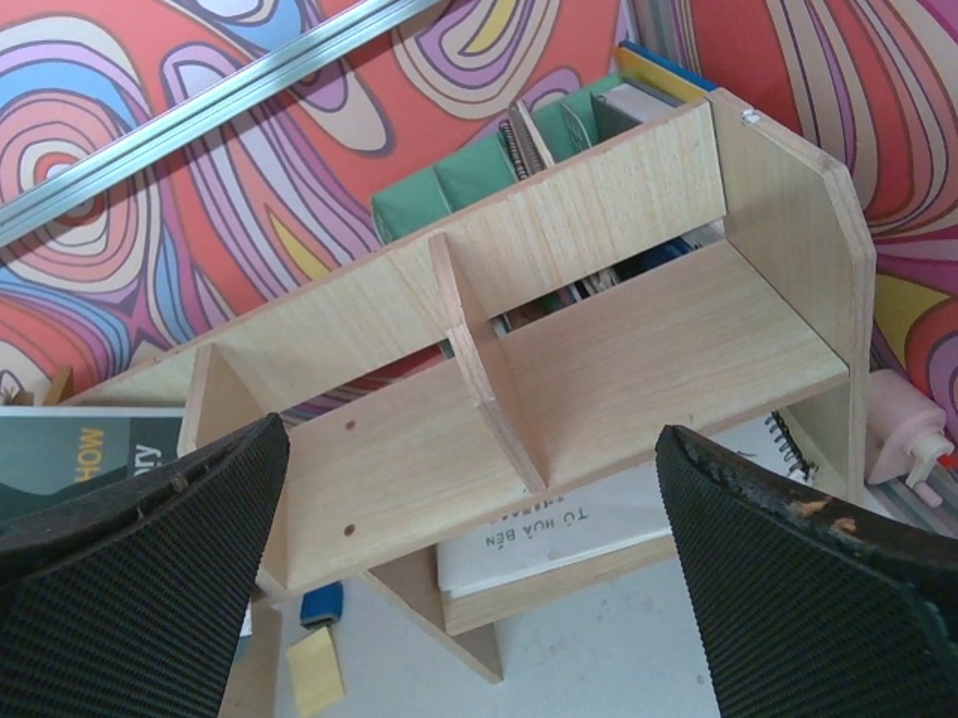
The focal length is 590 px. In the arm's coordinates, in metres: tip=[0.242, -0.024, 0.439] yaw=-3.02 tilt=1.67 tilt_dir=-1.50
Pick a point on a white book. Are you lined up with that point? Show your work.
White book: at (614, 515)
Going straight down, the gripper lands at: (640, 680)
Gap right in the picture ≈ -0.014 m
Gap up in the picture ≈ 0.149 m
Picture right, in the arm's axes = (cos(yaw), sin(yaw)) = (cos(-3.02), sin(-3.02)) = (-0.993, -0.121)
Picture up, in the arm's axes = (-sin(yaw), cos(yaw)) = (0.121, -0.993)
Move = gap right * picture right + gap up * picture up = -0.014 * (-0.993, -0.121) + 0.149 * (0.121, -0.993) = (0.032, -0.146) m
Target = tip + move = (0.242, -0.024) + (0.032, -0.146) = (0.274, -0.170) m
Distance to move = sqrt(0.032^2 + (-0.146)^2) = 0.149 m
Lined up (within 0.02 m)? 0.149 >= 0.02, so no
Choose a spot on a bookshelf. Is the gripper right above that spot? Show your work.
Bookshelf: at (753, 325)
Going straight down, the gripper lands at: (640, 680)
Gap right in the picture ≈ 0.110 m
Gap up in the picture ≈ 0.189 m
Picture right, in the arm's axes = (cos(yaw), sin(yaw)) = (cos(-3.02), sin(-3.02)) = (-0.993, -0.121)
Picture up, in the arm's axes = (-sin(yaw), cos(yaw)) = (0.121, -0.993)
Move = gap right * picture right + gap up * picture up = 0.110 * (-0.993, -0.121) + 0.189 * (0.121, -0.993) = (-0.086, -0.201) m
Target = tip + move = (0.242, -0.024) + (-0.086, -0.201) = (0.156, -0.225) m
Distance to move = sqrt((-0.086)^2 + (-0.201)^2) = 0.219 m
Lined up (within 0.02 m)? 0.219 >= 0.02, so no
